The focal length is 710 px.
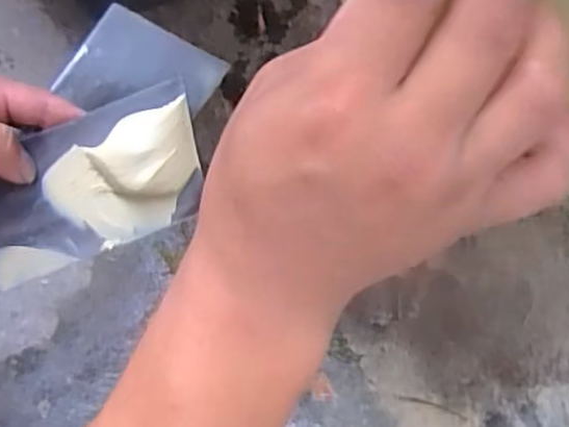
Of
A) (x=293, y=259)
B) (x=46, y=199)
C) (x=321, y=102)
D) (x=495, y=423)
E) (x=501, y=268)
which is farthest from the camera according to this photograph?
(x=501, y=268)

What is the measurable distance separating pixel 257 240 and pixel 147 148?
0.185 metres

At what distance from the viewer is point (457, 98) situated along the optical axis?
194 mm

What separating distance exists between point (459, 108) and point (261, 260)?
73mm

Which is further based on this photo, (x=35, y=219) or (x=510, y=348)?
(x=510, y=348)

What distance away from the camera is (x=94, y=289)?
0.778 meters

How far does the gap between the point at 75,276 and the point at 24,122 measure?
443mm

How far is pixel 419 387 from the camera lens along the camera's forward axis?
0.779m

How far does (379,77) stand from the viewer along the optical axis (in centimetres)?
19.3

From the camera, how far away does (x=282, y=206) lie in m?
0.209

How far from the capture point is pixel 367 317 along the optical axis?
78.6 centimetres

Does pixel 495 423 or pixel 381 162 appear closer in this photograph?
pixel 381 162

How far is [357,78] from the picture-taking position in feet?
0.625

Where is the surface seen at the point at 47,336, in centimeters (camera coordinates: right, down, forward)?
(-25.3, 13.2, 75.2)

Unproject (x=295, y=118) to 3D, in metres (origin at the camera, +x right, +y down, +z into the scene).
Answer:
(0.003, -0.026, 0.198)

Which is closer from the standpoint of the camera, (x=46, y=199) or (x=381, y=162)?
(x=381, y=162)

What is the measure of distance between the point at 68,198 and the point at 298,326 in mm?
205

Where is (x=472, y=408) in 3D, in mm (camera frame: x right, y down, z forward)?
(201, 208, 771)

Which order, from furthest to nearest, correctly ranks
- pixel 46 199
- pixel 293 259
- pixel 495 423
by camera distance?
pixel 495 423 → pixel 46 199 → pixel 293 259

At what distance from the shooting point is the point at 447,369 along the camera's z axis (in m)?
0.792

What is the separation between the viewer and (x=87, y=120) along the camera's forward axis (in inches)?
15.06

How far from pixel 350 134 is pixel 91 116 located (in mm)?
227

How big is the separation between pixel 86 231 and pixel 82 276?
421 mm
